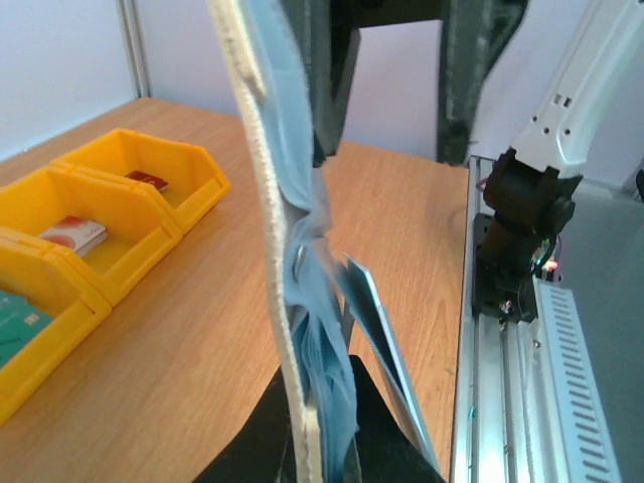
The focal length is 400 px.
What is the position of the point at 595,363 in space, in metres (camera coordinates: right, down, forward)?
(0.284, 0.129, 0.401)

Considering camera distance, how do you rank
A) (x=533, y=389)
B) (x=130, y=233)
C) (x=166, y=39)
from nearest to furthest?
(x=533, y=389), (x=130, y=233), (x=166, y=39)

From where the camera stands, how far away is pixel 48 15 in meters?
0.65

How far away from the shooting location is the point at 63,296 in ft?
1.19

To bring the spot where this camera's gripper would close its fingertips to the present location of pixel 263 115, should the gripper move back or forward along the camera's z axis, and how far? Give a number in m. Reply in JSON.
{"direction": "back", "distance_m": 0.038}

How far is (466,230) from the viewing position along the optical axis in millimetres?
566

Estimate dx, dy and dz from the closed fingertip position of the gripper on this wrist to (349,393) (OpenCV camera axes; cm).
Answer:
(0.5, -0.5, -2.3)

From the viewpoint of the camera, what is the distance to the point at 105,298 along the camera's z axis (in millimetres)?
367

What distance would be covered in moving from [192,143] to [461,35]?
694 mm

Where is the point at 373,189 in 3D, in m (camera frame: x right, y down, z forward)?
(0.088, -0.078, 0.631)

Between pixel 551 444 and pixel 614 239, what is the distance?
37.9 cm

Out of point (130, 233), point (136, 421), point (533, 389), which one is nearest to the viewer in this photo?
point (136, 421)

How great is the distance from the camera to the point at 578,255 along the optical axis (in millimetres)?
538

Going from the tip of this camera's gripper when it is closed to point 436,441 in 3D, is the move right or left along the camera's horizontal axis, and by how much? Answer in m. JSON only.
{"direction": "right", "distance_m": 0.098}

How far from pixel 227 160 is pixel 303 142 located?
62.4 cm

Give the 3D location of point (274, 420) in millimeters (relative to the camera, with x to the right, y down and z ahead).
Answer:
(-7, 30, 64)

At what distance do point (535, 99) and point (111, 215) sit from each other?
2.223 feet

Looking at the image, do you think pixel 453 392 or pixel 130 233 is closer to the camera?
pixel 453 392

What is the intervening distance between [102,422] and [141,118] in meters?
0.62

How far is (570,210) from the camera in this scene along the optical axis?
16.06 inches

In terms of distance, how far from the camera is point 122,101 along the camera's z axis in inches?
33.25

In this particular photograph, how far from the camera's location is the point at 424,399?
35.6 cm

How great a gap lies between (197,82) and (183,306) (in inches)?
23.22

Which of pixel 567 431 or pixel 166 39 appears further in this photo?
pixel 166 39

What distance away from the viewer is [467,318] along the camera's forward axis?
1.430 ft

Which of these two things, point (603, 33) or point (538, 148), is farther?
point (538, 148)

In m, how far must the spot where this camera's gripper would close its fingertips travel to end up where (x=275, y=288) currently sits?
0.04
